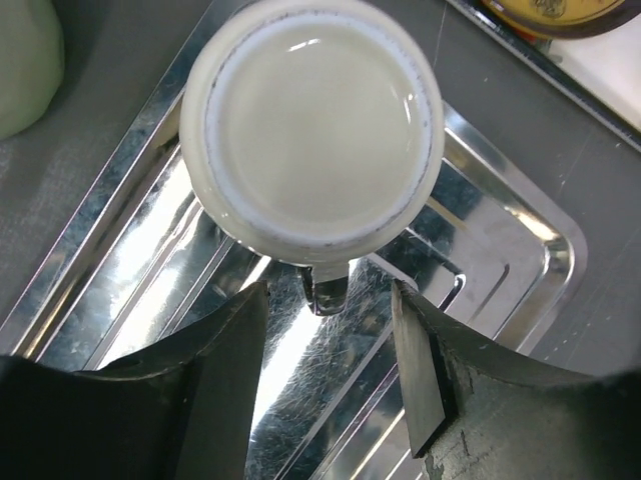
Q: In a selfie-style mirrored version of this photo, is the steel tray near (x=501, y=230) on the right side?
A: no
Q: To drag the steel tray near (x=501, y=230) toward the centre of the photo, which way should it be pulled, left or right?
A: left
